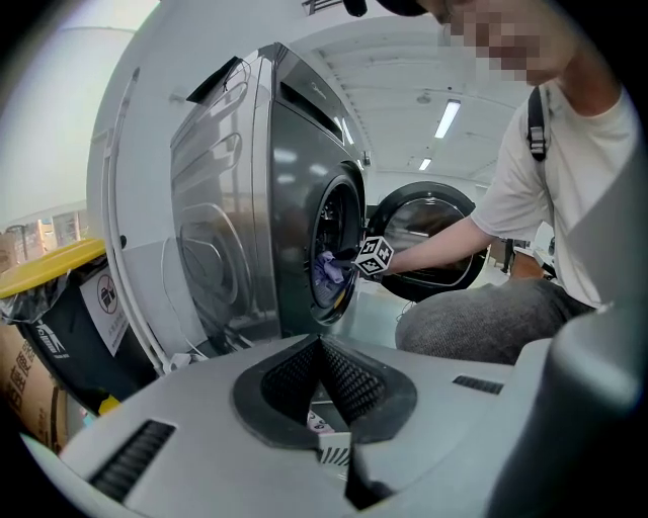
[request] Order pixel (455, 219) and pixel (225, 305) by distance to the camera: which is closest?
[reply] Pixel (225, 305)
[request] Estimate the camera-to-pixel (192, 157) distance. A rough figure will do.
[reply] 0.23 m
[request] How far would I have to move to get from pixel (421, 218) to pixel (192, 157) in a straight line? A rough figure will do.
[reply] 0.69 m
